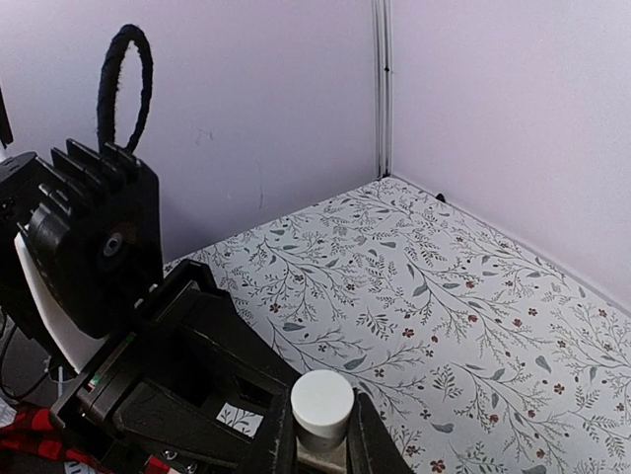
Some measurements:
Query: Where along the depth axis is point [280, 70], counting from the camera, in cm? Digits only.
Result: 64.2
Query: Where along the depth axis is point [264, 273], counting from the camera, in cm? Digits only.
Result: 58.8
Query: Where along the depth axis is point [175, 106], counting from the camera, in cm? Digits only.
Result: 56.4
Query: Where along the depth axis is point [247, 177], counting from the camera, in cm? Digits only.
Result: 72.2
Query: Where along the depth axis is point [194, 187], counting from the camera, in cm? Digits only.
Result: 66.3
